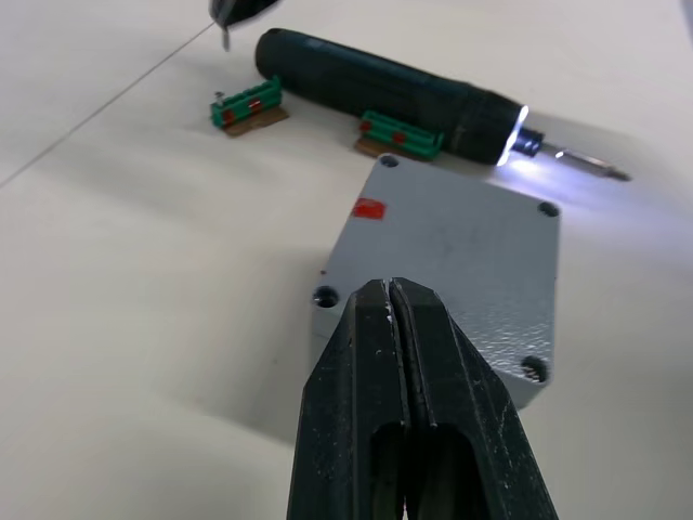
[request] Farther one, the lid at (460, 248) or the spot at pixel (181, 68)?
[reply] It's the spot at pixel (181, 68).
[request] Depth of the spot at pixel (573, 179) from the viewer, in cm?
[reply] The spot at pixel (573, 179) sits about 25.7 cm away.
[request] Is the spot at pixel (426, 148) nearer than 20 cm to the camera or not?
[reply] No
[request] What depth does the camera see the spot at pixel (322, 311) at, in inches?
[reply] It's 4.8 in away.
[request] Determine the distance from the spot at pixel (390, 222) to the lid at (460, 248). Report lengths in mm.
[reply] I'd say 25 mm.
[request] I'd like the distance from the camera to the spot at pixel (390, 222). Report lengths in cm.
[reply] 14.4 cm.
